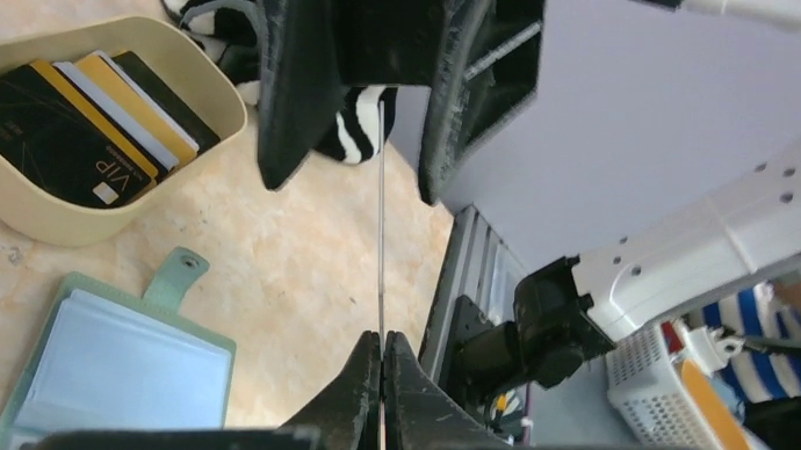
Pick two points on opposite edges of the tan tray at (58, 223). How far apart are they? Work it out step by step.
True size ≈ 10.8 cm
Edge pixels: (23, 37), (146, 209)
Size in pixels = √((146 - 23)² + (209 - 37)²) = 211 px
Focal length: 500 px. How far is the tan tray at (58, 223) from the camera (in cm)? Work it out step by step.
Depth = focal length · true size / size in pixels = 500 · 10.8 / 211 = 25.6 cm
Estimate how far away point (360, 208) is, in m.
0.51
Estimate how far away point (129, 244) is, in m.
0.30
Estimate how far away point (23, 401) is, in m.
0.22
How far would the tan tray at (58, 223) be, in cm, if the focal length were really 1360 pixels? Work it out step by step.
Depth = focal length · true size / size in pixels = 1360 · 10.8 / 211 = 69.6 cm
